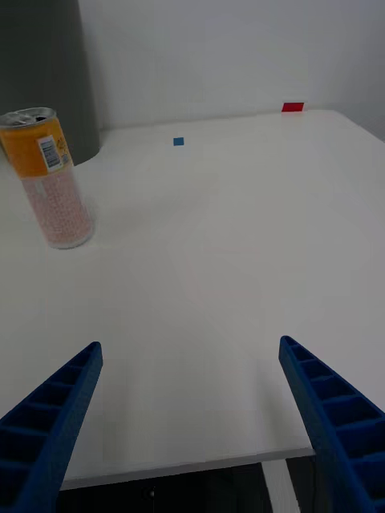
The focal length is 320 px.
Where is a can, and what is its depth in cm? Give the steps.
Position in the image: (52, 180)
Edge pixels: (22, 110), (69, 247)
Span in the image = √((69 - 22)² + (247 - 110)²) = 145 px
True span ≈ 13.7 cm
Distance from the camera = focal length × true span / span in the image = 320 × 13.7 / 145 = 30.2 cm
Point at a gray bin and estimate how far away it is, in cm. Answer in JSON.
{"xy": [48, 73], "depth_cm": 41.9}
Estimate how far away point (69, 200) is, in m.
0.311
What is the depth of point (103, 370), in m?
0.228
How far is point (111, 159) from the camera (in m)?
0.523
